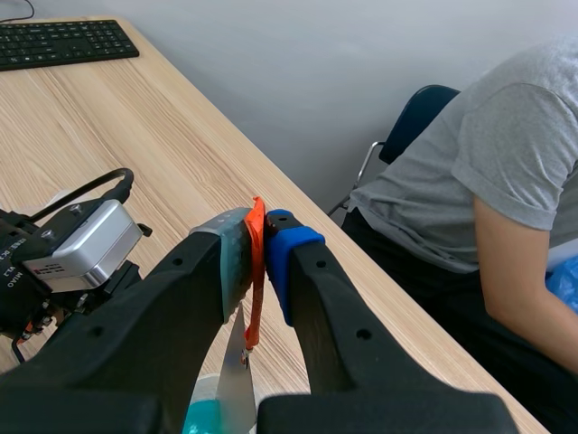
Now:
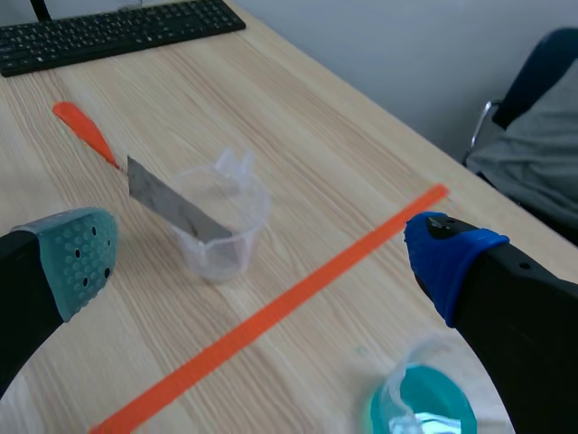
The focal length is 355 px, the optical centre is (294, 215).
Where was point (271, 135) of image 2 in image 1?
[136, 169]
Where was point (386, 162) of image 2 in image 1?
[244, 202]
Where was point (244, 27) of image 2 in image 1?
[137, 55]
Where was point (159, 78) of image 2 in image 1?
[30, 101]
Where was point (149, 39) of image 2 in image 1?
[27, 59]
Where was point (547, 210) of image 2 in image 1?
[407, 246]
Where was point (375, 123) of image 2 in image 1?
[244, 162]
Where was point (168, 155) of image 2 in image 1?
[21, 186]
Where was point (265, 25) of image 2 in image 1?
[160, 54]
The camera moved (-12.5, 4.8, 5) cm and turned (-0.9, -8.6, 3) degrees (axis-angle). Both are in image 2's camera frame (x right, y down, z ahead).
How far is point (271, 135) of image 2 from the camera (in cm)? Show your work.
Same point in image 1: (136, 169)
Lens distortion: small
Without the rotation = (136, 169) rotated by (0.9, 8.6, -3) degrees = (194, 172)
Shift in x = 194 - 271 = -77 px
Pixels from centre = 194 - 294 = -100 px
Depth = (focal length * move right - pixels from centre * move ahead) / shift = (355 * (-12.5) - (-100) * 5) / (-77) = (-4437.5 - (-500)) / (-77) = -3937.5 / (-77) = 51.1 cm
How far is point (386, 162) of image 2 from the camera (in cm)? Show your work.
Same point in image 1: (244, 202)
Lens distortion: small
Without the rotation = (244, 202) rotated by (0.9, 8.6, -3) degrees = (297, 198)
Shift in x = 297 - 386 = -89 px
Pixels from centre = 297 - 294 = 3 px
Depth = (focal length * move right - pixels from centre * move ahead) / shift = (355 * (-12.5) - 3 * 5) / (-89) = (-4437.5 - 15) / (-89) = -4452.5 / (-89) = 50.0 cm
